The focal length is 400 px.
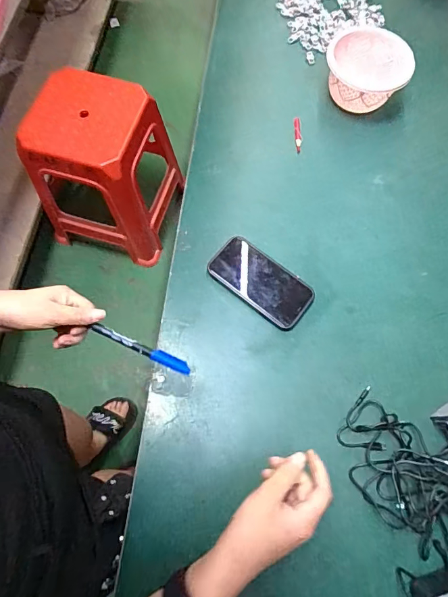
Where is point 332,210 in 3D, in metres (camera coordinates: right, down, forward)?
(0.184, -0.151, 0.671)

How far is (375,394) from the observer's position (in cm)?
56.2

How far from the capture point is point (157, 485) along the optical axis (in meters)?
0.529

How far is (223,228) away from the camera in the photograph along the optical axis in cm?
64.5

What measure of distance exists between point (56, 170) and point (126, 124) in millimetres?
219

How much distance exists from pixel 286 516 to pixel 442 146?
26.46 inches

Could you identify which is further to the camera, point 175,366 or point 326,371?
point 326,371

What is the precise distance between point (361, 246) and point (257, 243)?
16.9 centimetres

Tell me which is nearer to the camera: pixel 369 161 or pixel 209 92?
pixel 369 161

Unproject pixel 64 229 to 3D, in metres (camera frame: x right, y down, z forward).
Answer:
(-0.490, -0.215, 1.227)

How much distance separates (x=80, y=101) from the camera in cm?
98.0

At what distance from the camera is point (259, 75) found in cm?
76.9

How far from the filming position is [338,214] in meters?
0.668

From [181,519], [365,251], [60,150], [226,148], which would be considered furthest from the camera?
[60,150]

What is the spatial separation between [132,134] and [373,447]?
2.829 feet

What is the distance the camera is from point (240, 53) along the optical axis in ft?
2.582

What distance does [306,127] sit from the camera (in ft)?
2.364

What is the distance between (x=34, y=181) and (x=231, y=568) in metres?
1.087

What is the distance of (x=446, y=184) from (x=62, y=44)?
4.127ft

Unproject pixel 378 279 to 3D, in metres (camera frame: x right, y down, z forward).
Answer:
(0.239, -0.030, 0.618)

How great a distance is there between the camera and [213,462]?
533 millimetres

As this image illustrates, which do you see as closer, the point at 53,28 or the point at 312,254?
the point at 312,254

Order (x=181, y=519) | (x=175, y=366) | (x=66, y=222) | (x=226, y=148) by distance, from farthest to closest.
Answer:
1. (x=66, y=222)
2. (x=226, y=148)
3. (x=181, y=519)
4. (x=175, y=366)
